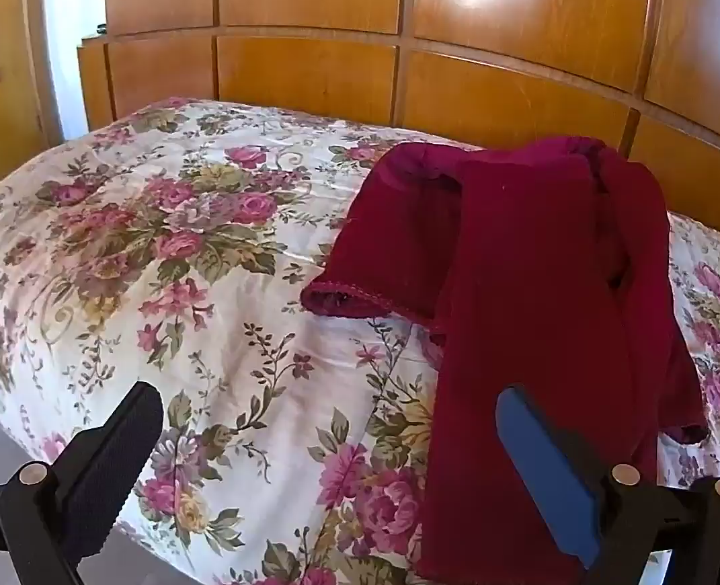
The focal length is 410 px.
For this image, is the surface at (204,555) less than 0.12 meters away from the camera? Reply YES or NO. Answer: NO.
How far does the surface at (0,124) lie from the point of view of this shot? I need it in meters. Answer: Around 1.431 meters.
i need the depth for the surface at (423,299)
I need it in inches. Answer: Around 11.4 inches.
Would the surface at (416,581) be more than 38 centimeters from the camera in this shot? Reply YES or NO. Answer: NO.
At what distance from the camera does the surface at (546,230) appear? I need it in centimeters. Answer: Around 32.6 centimeters.
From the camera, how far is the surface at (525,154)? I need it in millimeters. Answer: Around 471 millimeters.
